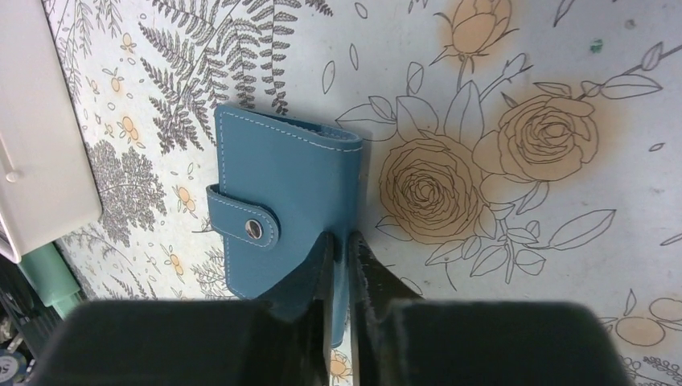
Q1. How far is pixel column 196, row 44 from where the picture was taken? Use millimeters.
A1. approx. 164mm

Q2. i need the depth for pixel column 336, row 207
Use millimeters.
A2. approx. 136mm

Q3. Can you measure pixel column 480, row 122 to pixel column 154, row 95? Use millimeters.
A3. approx. 176mm

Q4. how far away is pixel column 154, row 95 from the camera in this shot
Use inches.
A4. approx. 7.7in

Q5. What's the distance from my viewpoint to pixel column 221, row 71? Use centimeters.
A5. approx. 16.2cm

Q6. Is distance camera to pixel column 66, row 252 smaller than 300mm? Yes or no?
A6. no

